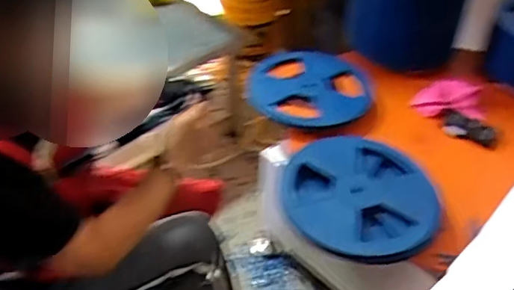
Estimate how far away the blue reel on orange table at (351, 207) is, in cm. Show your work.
Edge pixels: (280, 199), (438, 199)
Real span: about 31.7 cm
Apparent span = 438 - 280 = 158 px
Focal length: about 540 px
Depth = focal length * real span / apparent span = 540 * 31.7 / 158 = 108.3 cm
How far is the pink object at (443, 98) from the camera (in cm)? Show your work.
Edge pixels: (410, 101), (479, 104)
Real span: about 17.3 cm
Apparent span = sqrt((479 - 410)^2 + (104 - 101)^2) = 69 px
Depth = focal length * real span / apparent span = 540 * 17.3 / 69 = 135.4 cm
